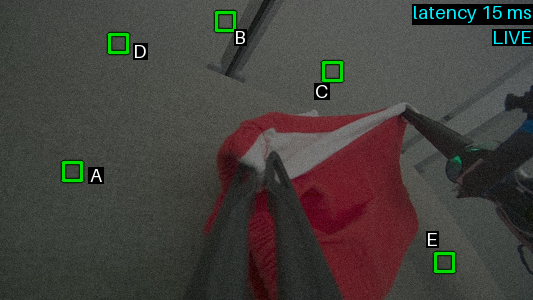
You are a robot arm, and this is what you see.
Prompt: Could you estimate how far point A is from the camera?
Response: 10.7 centimeters

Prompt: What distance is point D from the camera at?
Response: 20.3 centimeters

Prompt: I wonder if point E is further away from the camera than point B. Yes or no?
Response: No

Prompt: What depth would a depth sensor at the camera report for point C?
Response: 66.6 centimeters

